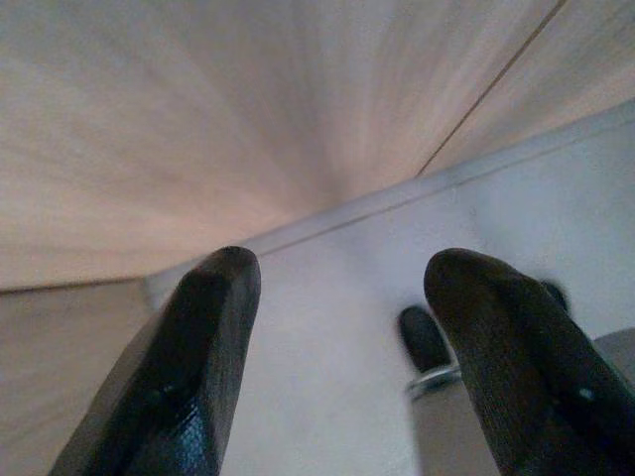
Operator: Tell me which of pixel <339, 135> and pixel <330, 37> is more distant from the lens.
(A) pixel <339, 135>
(B) pixel <330, 37>
Robot: A
Operator: Tell me which of pixel <330, 390> and pixel <262, 80> is more distant from the lens.
(A) pixel <262, 80>
(B) pixel <330, 390>
Robot: B
Operator: Tell me which of pixel <332, 38> and pixel <139, 141> is more distant from the lens.
(A) pixel <332, 38>
(B) pixel <139, 141>
Robot: B
Operator: At what distance from the camera does pixel <236, 206> appear?
(A) 42.3 cm
(B) 79.0 cm
Robot: A
Operator: Let me check the distance from pixel <262, 80> to pixel <330, 37>.
(A) 7.7 cm
(B) 3.6 cm
Robot: B
